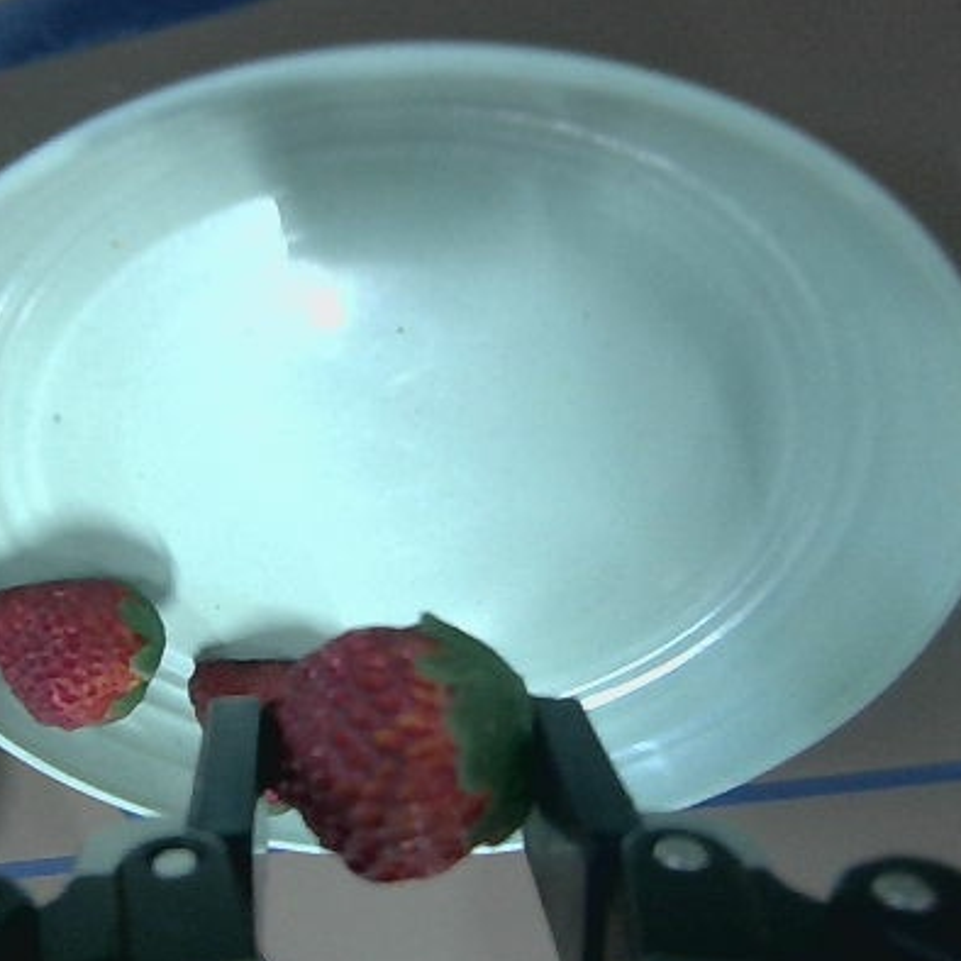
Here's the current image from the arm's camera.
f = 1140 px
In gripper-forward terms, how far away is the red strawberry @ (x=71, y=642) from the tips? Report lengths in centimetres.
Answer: 5.7 centimeters
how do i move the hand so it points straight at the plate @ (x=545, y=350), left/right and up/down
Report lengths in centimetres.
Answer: right 2.6 centimeters, up 5.3 centimeters
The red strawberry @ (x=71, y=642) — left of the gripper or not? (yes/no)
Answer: yes
